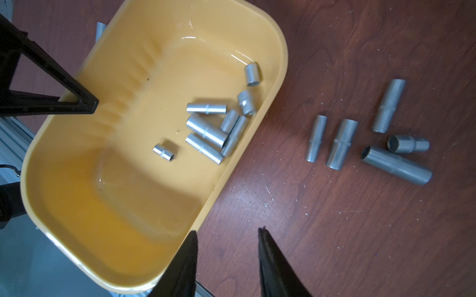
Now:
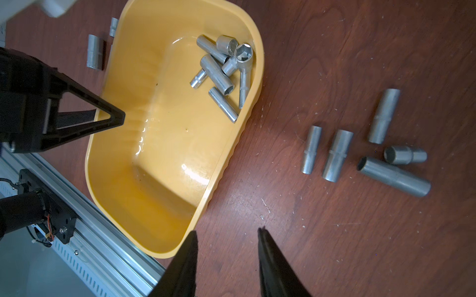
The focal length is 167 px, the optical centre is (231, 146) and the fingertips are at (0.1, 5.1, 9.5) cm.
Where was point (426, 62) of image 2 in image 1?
[432, 53]
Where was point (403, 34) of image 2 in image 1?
[410, 26]
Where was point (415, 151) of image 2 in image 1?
[418, 140]
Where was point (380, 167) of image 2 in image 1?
[384, 156]
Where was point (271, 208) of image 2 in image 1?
[275, 196]
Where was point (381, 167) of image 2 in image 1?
[384, 156]
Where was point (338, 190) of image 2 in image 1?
[341, 178]
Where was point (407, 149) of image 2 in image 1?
[410, 138]
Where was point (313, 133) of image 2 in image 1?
[318, 122]
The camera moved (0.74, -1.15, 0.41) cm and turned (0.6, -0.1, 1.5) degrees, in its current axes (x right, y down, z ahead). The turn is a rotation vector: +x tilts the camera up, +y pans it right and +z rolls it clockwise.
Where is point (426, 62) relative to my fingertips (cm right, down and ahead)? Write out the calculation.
In image 1: (432, 53)
Lens distortion: small, but non-square pixels can throw off triangulation
Depth by eye ≈ 14.1 cm
Right of the camera ≈ 16.5 cm
Down from the camera ≈ -6.6 cm
From the fingertips = (right, down, depth) − fingertips = (16.5, -6.6, 14.1) − (0.1, 5.1, 9.5) = (16.4, -11.7, 4.6) cm
Between the fingers? no
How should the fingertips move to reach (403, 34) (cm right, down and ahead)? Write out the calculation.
In image 1: (410, 26)
Lens distortion: small
Corrected for the turn = (410, 26) rotated by (-0.6, 0.1, -1.5) degrees = (406, 24)
Parallax in y = 24 − 34 = -10 px
Pixels from centre = 24 − 146 = -122 px
Depth = (focal length × move down − pixels from centre × move ahead) ÷ parallax = (167 × (-1.15) − (-122) × 0.41) ÷ (-10) = (-192.05 − (-50.02)) ÷ (-10) = -142.03 ÷ (-10) = 14.2 cm
Right of the camera ≈ 14.7 cm
Down from the camera ≈ -8.9 cm
From the fingertips = (right, down, depth) − fingertips = (14.7, -8.9, 14.2) − (0.1, 5.1, 9.5) = (14.6, -14.0, 4.7) cm
Between the fingers? no
